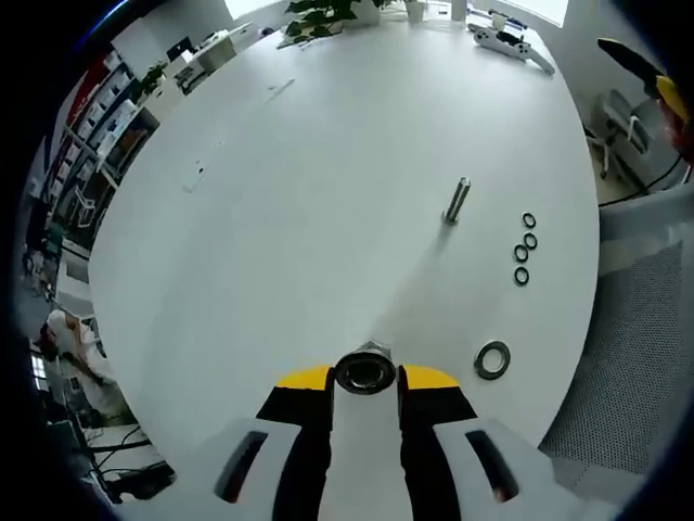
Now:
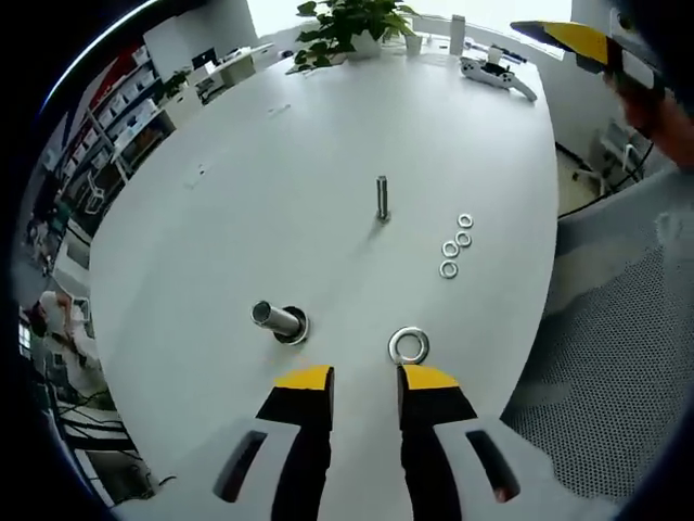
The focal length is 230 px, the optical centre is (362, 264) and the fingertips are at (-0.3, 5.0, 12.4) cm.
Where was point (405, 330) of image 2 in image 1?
[490, 344]
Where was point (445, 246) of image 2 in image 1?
[514, 250]
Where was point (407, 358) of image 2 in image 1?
[490, 371]
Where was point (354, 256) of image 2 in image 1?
[426, 267]
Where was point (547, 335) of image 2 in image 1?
[592, 337]
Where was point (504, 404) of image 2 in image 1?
[555, 413]
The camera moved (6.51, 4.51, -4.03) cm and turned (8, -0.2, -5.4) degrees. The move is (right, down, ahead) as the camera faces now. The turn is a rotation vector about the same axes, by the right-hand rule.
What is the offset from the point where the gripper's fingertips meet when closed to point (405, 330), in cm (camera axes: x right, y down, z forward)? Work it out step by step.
Same point in image 1: (490, 344)
Lens distortion: too large to triangulate
Estimated depth ~ 20.0 cm
Right of the camera ~ 3.9 cm
Down from the camera ~ 6.0 cm
Offset = (right, down, depth) - fingertips = (3.9, 6.0, 20.0) - (-0.3, 5.0, 12.4) = (4.2, 1.0, 7.6) cm
Between the fingers? no
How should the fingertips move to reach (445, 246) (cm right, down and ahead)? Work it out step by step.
Same point in image 1: (514, 250)
Lens distortion: too large to triangulate
Estimated depth ~ 23.2 cm
Right of the camera ~ 8.7 cm
Down from the camera ~ -1.9 cm
Offset = (right, down, depth) - fingertips = (8.7, -1.9, 23.2) - (-0.3, 5.0, 12.4) = (9.0, -6.9, 10.8) cm
Between the fingers? no
